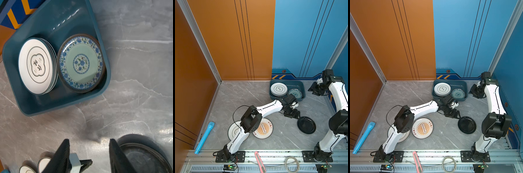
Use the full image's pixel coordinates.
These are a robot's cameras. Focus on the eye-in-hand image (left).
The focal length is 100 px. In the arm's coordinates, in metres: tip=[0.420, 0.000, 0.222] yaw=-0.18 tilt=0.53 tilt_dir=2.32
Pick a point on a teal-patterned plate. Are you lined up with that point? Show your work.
Teal-patterned plate: pixel (81, 63)
Where the gripper would land: (119, 94)
Gap right in the image ~ -0.107 m
Gap up in the image ~ 0.080 m
Image right, in the arm's axes = (cos(yaw), sin(yaw)) = (cos(-0.18), sin(-0.18)) = (0.984, -0.179)
Image up, in the arm's axes = (-sin(yaw), cos(yaw)) = (0.179, 0.984)
Move = gap right * image right + gap up * image up = -0.107 * (0.984, -0.179) + 0.080 * (0.179, 0.984) = (-0.091, 0.098) m
Target = tip + move = (0.420, 0.000) + (-0.091, 0.098) = (0.329, 0.098) m
Length of the move = sqrt((-0.091)**2 + 0.098**2) = 0.134 m
Lined up (within 0.02 m)? 0.134 >= 0.02, so no
